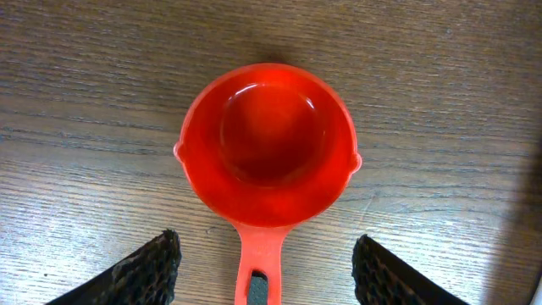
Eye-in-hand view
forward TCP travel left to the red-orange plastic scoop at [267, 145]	36 millimetres
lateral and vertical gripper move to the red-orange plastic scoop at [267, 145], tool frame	left by 1 millimetre / up by 24 millimetres
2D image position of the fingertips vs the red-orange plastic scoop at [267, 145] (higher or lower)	lower
